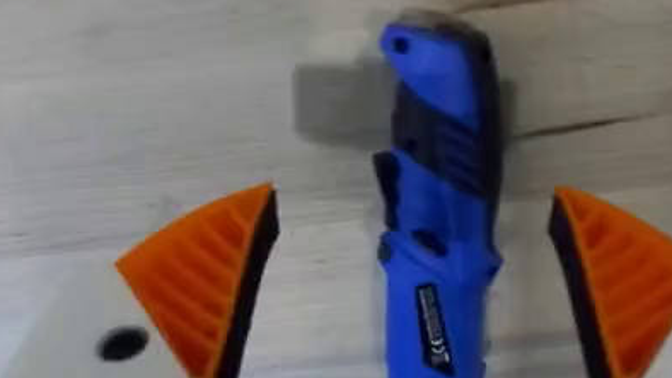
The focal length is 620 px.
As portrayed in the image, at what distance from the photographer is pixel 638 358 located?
0.108m

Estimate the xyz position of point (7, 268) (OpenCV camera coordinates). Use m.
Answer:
(-0.181, 0.044, 0.367)

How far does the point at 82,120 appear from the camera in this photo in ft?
1.049

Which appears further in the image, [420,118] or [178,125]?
[178,125]

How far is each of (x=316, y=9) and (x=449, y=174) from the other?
0.094m

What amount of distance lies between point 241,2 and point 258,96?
0.043 m

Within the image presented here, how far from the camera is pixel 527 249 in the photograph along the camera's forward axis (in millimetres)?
304

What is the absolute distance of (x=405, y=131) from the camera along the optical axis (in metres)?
0.259

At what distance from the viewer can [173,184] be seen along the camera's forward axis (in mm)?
326

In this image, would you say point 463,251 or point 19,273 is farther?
point 19,273

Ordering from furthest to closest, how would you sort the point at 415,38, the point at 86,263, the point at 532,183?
the point at 86,263 > the point at 532,183 > the point at 415,38

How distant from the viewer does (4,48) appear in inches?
12.27

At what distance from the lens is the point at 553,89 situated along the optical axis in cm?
27.0

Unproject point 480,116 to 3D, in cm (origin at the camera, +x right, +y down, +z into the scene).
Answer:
(5.9, -2.9, 24.8)

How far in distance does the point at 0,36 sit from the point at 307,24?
0.485 feet

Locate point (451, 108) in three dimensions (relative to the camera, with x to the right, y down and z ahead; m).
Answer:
(0.046, -0.033, 0.246)

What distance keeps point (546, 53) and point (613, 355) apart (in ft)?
0.600

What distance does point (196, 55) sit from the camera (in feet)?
0.968

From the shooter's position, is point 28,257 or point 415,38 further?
point 28,257

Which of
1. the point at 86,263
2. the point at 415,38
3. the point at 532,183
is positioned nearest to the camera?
the point at 415,38

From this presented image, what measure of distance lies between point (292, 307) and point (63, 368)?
231 millimetres

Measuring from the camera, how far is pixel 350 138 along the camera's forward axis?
0.977ft

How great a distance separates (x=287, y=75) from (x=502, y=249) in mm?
135
